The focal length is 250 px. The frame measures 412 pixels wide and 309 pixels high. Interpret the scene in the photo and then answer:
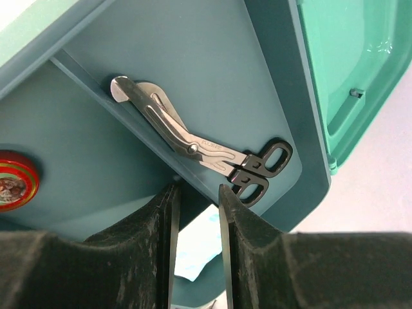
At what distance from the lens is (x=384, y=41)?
0.813 feet

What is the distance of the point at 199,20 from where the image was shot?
0.348 ft

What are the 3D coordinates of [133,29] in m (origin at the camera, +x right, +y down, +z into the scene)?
(-0.028, -0.047, 0.094)

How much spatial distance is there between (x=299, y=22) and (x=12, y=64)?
0.107 meters

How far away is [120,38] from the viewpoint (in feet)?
0.306

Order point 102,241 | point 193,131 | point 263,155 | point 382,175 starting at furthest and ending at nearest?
point 382,175 → point 263,155 → point 193,131 → point 102,241

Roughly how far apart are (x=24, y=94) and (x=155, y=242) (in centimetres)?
6.9

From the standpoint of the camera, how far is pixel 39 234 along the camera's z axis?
0.034 meters

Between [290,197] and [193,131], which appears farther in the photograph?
[290,197]

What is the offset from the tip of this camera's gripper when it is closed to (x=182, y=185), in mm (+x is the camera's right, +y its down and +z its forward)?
(-9, -3, 0)

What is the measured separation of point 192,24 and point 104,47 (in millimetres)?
37

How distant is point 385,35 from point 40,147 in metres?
0.304

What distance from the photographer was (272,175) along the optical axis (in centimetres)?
19.5

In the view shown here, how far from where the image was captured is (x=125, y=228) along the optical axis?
0.267 ft

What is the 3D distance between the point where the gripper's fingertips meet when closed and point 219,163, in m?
0.021

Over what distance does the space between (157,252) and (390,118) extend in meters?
0.304

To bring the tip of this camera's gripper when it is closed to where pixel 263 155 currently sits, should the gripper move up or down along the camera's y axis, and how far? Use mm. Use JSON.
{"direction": "up", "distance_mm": 20}

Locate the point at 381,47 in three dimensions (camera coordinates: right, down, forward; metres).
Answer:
(0.174, -0.110, 0.250)

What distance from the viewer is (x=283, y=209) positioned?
0.745ft

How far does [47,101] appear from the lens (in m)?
0.093

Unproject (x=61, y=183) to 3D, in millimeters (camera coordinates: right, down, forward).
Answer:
(-66, 12, 112)

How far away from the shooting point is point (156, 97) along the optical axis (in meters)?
0.112

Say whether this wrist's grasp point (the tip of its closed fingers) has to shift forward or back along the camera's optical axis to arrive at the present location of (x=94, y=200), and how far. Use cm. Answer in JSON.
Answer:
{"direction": "back", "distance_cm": 2.3}

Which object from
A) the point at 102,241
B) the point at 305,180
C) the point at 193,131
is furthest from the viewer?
the point at 305,180

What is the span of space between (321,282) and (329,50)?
20.9cm

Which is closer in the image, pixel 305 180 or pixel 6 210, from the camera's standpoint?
pixel 6 210

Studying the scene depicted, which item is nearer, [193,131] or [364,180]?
[193,131]
